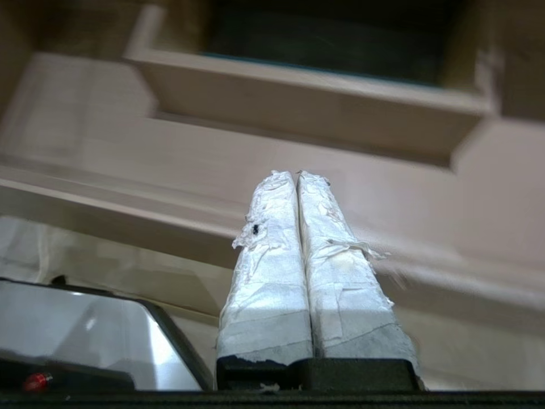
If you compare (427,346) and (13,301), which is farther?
(427,346)

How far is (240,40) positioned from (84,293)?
16.91 inches

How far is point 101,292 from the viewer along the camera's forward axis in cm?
45.4

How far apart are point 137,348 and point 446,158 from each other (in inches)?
17.04

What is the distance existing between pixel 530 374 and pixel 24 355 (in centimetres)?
74.2

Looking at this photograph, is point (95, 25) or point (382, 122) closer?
point (382, 122)

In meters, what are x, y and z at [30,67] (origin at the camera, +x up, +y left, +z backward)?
(0.211, 0.374, -0.552)

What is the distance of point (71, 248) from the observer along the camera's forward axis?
71.2cm

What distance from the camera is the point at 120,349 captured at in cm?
41.9

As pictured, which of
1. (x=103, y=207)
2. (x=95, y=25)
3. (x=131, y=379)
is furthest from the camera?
(x=95, y=25)

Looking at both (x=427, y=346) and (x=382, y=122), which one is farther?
(x=427, y=346)

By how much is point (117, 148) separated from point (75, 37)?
0.722 ft

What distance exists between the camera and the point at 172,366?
1.353ft

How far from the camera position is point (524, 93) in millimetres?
487

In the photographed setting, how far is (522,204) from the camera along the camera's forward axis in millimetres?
437

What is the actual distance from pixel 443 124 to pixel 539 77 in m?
0.22

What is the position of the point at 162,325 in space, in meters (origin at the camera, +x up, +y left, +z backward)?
(-0.144, 0.132, -0.432)

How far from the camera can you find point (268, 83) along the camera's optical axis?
39.6 centimetres

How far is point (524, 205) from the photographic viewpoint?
0.44m

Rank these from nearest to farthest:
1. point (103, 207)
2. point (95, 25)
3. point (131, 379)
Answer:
point (103, 207), point (131, 379), point (95, 25)

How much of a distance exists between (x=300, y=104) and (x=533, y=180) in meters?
0.30

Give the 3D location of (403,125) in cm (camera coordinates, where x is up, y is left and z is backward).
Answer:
(8.8, -14.6, -41.2)

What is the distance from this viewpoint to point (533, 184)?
445 mm
